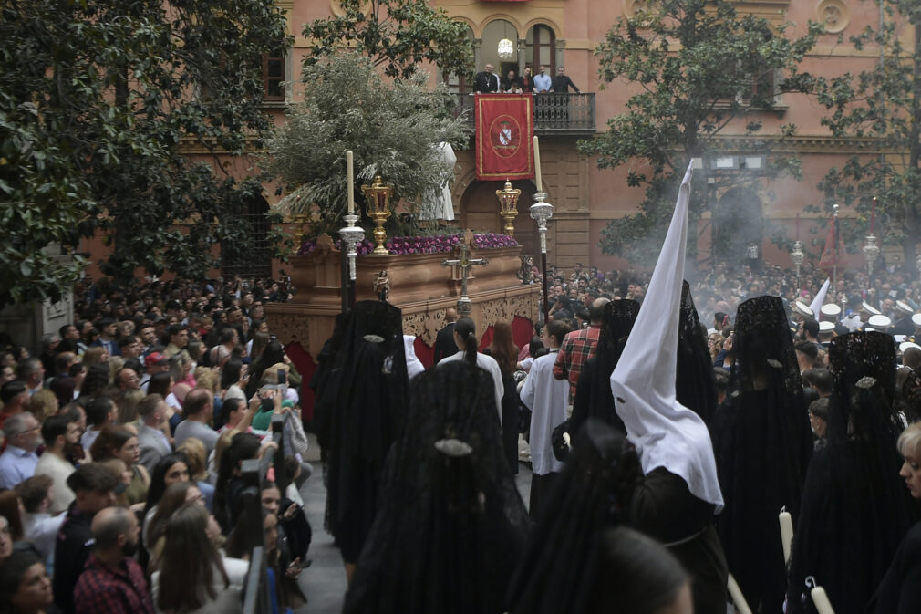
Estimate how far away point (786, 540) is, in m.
4.926
